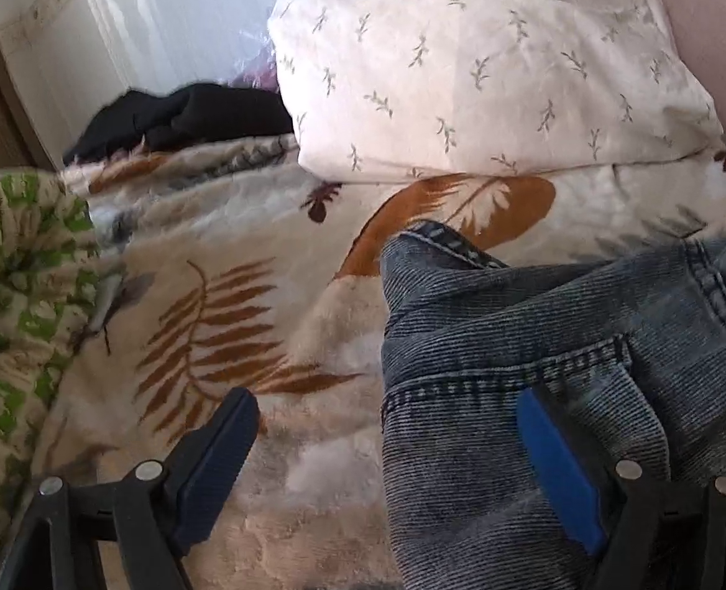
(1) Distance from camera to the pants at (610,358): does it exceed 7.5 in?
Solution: nope
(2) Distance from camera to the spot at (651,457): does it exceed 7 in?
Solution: nope
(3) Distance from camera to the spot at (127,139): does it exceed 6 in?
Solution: yep
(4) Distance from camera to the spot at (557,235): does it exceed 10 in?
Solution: nope
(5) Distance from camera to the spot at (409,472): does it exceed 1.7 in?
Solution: yep
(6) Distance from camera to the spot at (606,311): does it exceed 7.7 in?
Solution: nope
